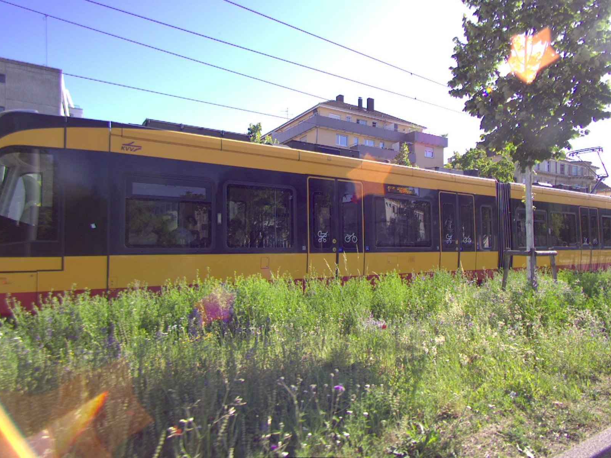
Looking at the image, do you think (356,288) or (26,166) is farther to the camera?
(356,288)

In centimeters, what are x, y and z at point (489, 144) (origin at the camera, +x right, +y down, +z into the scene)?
(307, -135, 622)

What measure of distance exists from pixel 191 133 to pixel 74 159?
1.94 metres

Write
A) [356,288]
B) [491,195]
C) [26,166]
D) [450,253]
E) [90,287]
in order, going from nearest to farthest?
[26,166] < [90,287] < [356,288] < [450,253] < [491,195]

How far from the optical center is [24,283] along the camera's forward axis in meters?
5.46

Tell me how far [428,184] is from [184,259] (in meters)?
6.52

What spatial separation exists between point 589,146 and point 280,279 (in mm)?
16611

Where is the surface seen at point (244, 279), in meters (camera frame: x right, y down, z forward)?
(-0.97, 0.77, 5.99)

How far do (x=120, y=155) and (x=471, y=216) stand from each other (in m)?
9.01

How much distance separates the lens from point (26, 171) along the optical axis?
5.48m

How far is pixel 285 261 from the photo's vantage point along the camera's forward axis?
7.63 meters

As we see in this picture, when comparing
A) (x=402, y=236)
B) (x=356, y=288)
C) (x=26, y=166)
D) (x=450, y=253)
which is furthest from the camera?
(x=450, y=253)

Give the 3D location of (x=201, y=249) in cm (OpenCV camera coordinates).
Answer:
(-189, 36, 684)

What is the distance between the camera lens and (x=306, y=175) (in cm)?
795

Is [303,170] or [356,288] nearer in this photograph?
[356,288]

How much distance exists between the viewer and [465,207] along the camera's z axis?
441 inches

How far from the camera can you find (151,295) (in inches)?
218

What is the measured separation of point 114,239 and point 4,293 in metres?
1.57

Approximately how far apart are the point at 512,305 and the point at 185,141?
590 centimetres

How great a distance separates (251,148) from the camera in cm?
734

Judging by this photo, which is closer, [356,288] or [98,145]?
[98,145]

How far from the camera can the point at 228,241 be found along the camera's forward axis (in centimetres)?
716

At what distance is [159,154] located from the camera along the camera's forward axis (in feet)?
21.2
